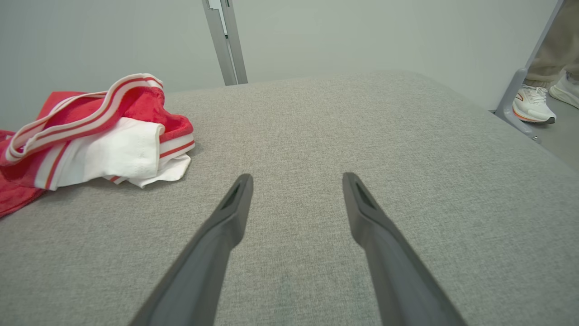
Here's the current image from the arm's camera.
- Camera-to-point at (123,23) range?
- 587 millimetres
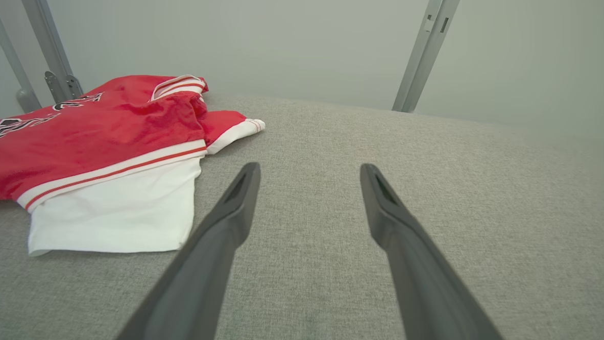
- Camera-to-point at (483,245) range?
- 224 millimetres
